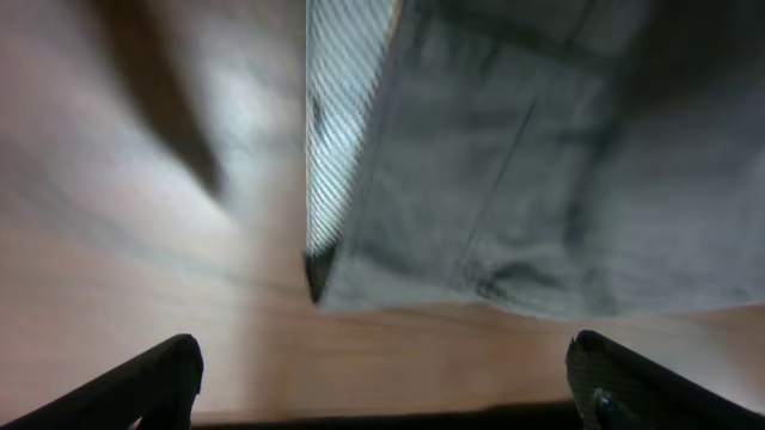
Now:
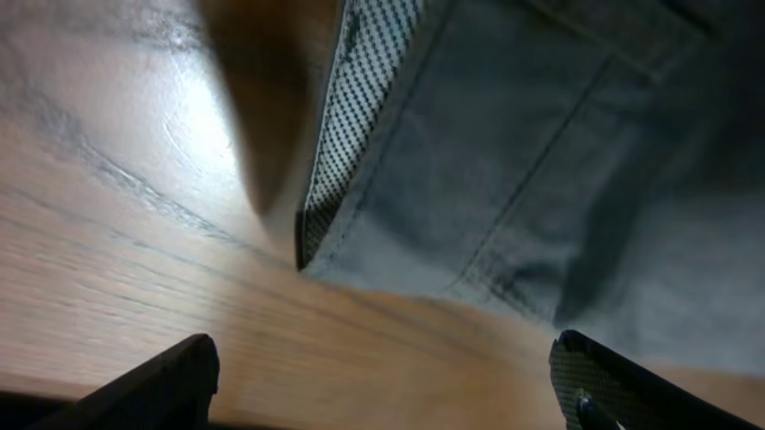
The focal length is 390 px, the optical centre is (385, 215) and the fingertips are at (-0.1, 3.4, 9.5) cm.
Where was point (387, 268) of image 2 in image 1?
[388, 291]
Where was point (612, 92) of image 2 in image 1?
[546, 124]
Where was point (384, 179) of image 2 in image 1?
[367, 228]
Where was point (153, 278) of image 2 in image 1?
[188, 323]
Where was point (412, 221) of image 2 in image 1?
[398, 254]
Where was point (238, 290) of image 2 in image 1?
[266, 320]
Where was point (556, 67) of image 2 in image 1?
[497, 113]
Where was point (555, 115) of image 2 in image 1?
[499, 151]
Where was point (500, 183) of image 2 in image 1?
[464, 211]
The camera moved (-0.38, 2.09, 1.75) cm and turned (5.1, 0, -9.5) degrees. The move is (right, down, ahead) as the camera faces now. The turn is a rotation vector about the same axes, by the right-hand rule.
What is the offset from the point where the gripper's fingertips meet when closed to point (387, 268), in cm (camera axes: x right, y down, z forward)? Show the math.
Match in image 1: (388, 291)
Lens distortion: small
Corrected for the turn = (388, 291) rotated by (-5.1, 0, 9.5) degrees = (372, 327)
Disparity in y = 327 - 268 = 59 px
Pixels from centre = 327 - 215 = 112 px
Depth = (focal length * move down - pixels from centre * move ahead) / disparity = (390 * 2.09 - 112 * 1.75) / 59 = (815.1 - 196) / 59 = 619.1 / 59 = 10.5 cm
Right of the camera = (x - centre x) * depth / focal length = (387 - 385) * 10.5 / 390 = 0.1 cm
Down from the camera = (y - centre y) * depth / focal length = (268 - 215) * 10.5 / 390 = 1.4 cm
Offset = (right, down, depth) - fingertips = (0.1, 1.4, 10.5) - (-0.1, 3.4, 9.5) = (0.2, -2.0, 1.0) cm
Between the fingers? no
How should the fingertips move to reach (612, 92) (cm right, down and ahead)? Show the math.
Match in image 1: (546, 124)
Lens distortion: small
Corrected for the turn = (546, 124) rotated by (-5.1, 0, 9.5) degrees = (554, 187)
Disparity in y = 187 - 92 = 95 px
Pixels from centre = 187 - 215 = -28 px
Depth = (focal length * move down - pixels from centre * move ahead) / disparity = (390 * 2.09 - (-28) * 1.75) / 95 = (815.1 - (-49)) / 95 = 864.1 / 95 = 9.1 cm
Right of the camera = (x - centre x) * depth / focal length = (612 - 385) * 9.1 / 390 = 5.3 cm
Down from the camera = (y - centre y) * depth / focal length = (92 - 215) * 9.1 / 390 = -2.9 cm
Offset = (right, down, depth) - fingertips = (5.3, -2.9, 9.1) - (-0.1, 3.4, 9.5) = (5.4, -6.3, -0.4) cm
Between the fingers? no
